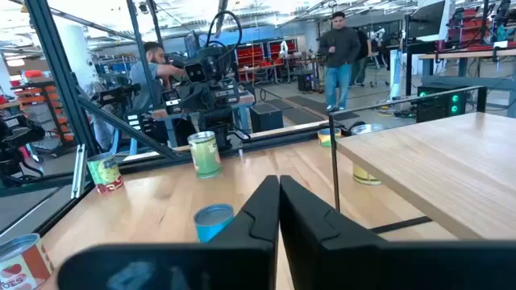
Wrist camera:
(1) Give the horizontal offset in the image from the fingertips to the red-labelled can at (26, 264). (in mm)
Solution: 326 millimetres to the left
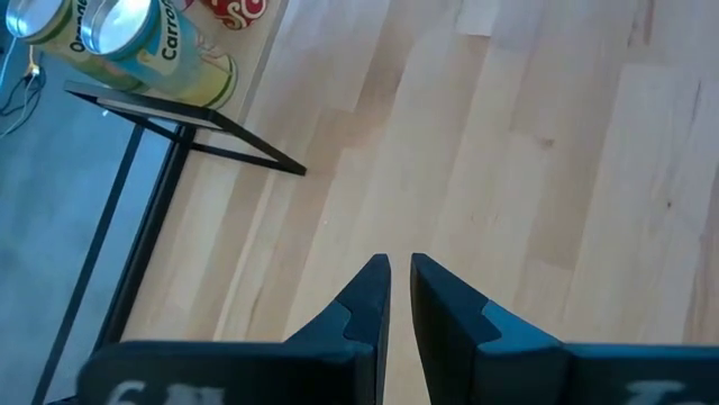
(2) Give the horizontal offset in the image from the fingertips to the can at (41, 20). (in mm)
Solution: 279 millimetres to the left
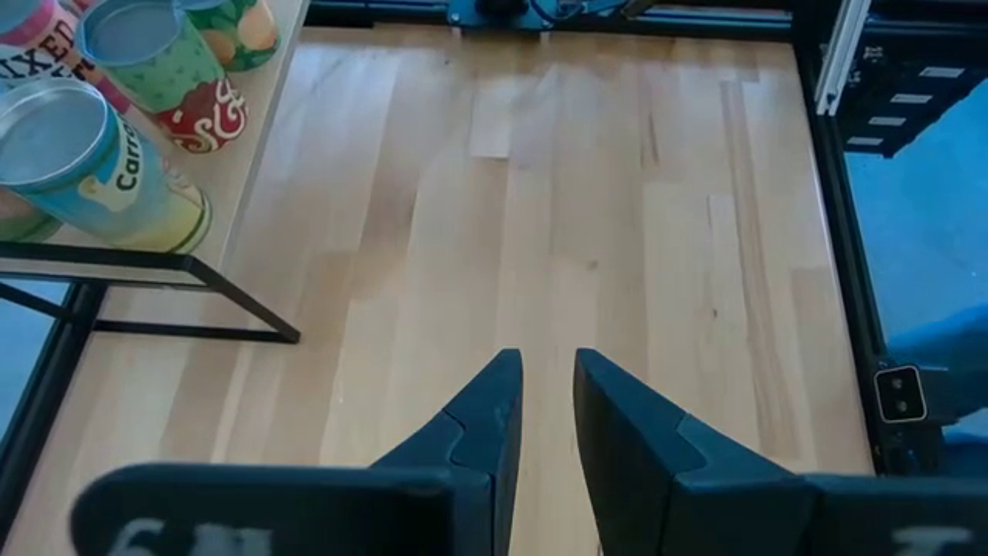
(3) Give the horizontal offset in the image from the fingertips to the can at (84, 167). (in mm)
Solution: 222 millimetres to the left
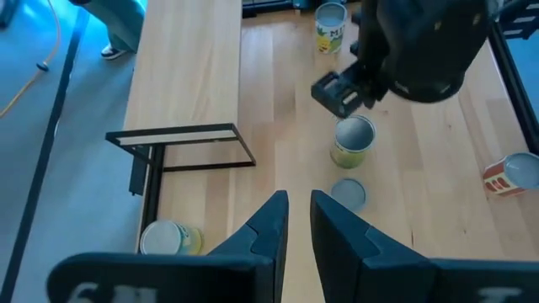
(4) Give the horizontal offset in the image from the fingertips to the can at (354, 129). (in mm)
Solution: 127 millimetres to the right
